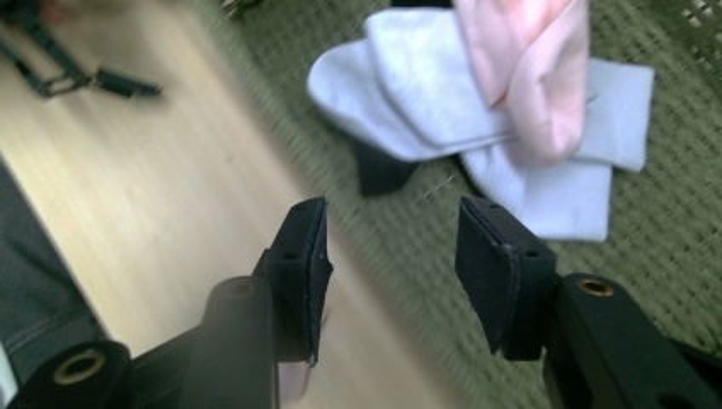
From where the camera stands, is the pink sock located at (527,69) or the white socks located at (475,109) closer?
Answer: The pink sock.
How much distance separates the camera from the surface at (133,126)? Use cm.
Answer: 27.9 centimetres.
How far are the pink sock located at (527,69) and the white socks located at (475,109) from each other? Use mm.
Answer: 40 millimetres.
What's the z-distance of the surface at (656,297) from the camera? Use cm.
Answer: 24.2 centimetres.
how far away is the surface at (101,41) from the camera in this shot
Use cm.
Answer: 28.5 centimetres.
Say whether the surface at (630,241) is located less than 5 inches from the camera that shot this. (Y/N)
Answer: N.
